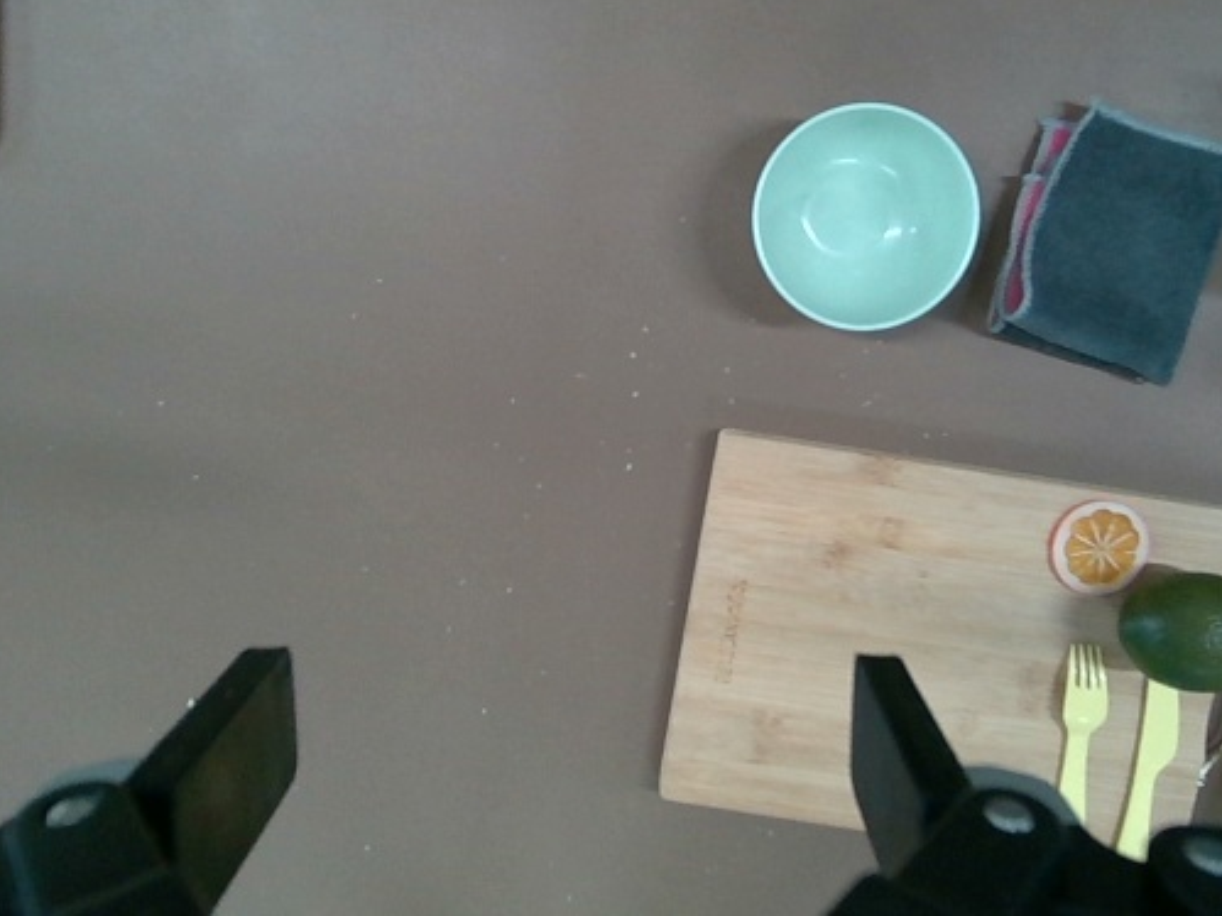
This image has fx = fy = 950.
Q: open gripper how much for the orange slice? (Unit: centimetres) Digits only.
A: 5.6
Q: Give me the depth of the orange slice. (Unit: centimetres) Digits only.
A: 55.5
